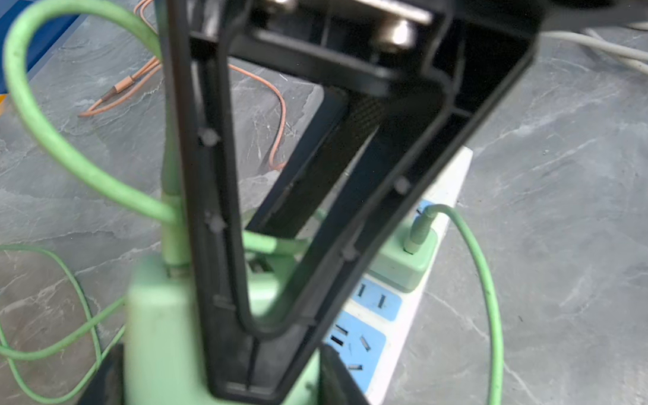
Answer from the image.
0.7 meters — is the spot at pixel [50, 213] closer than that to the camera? yes
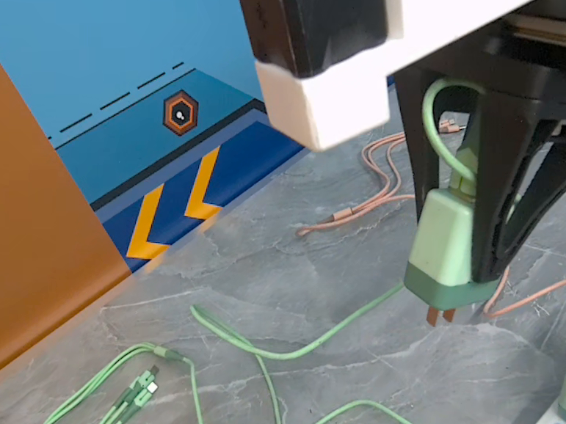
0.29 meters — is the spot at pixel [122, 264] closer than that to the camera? no
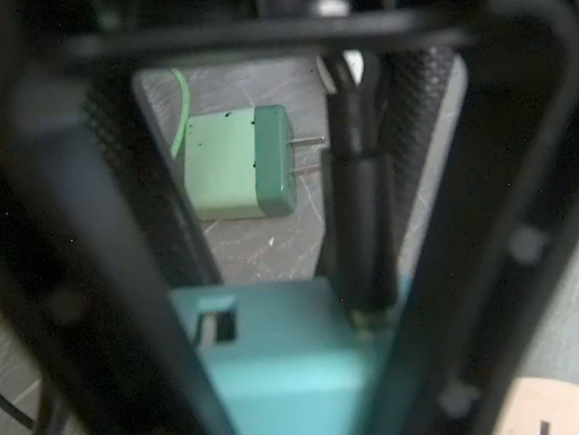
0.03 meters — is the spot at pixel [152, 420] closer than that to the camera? no
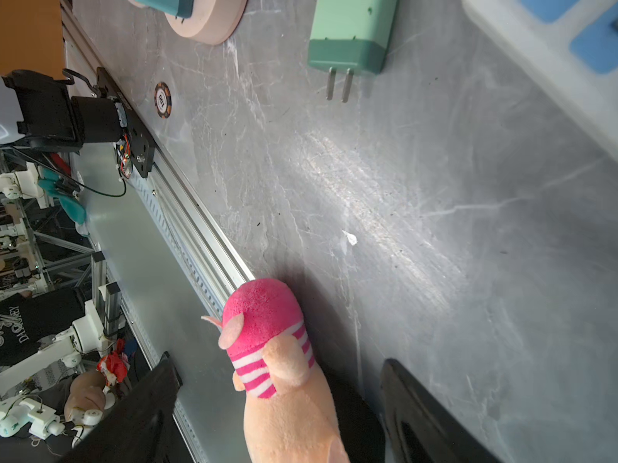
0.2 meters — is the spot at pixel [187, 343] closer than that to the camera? no
